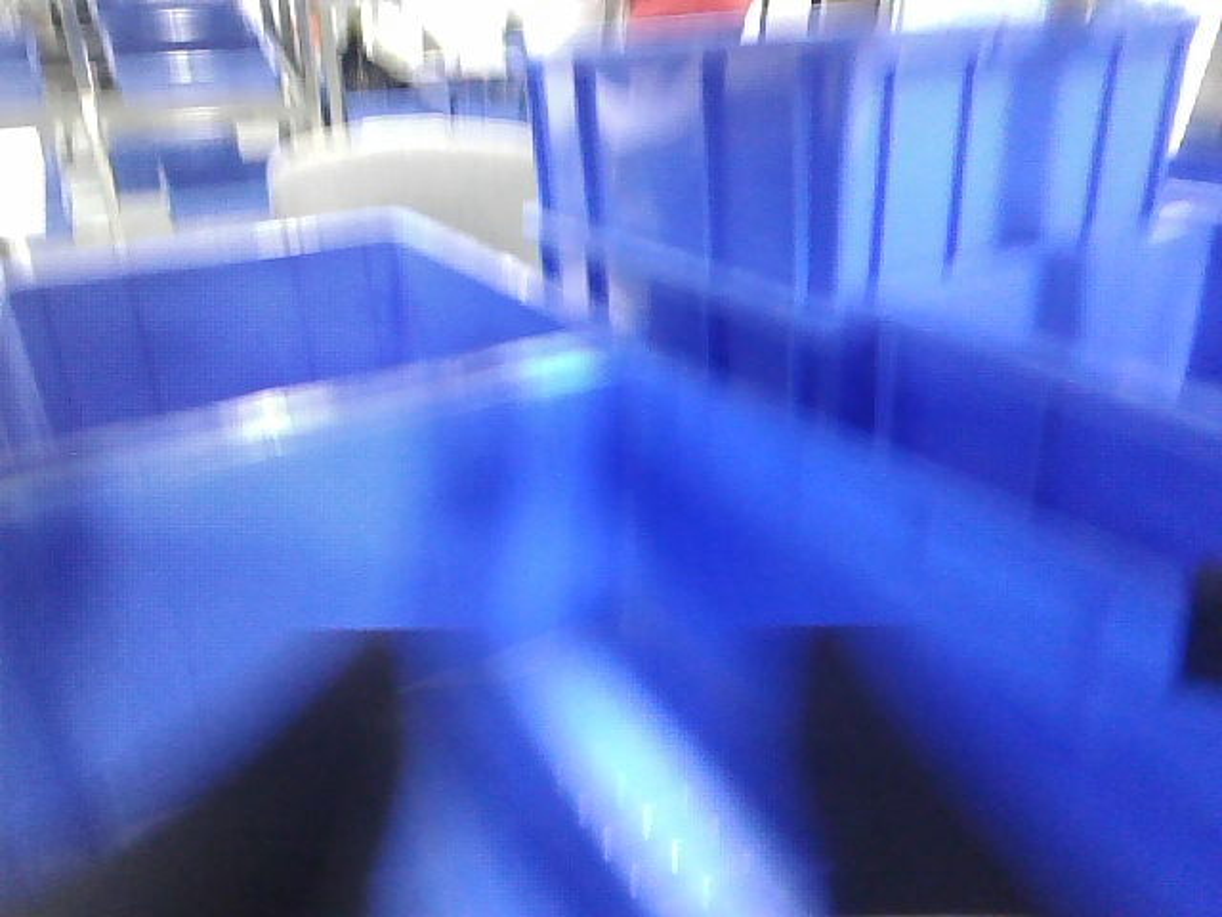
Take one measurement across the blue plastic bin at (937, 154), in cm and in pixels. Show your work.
Real span ≈ 45.8 cm
Opposite edges: (541, 182), (1164, 139)
Span in pixels = sqrt((1164 - 541)^2 + (182 - 139)^2) = 624 px
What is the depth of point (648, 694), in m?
0.474
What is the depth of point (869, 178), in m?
0.539
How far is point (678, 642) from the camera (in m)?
0.497
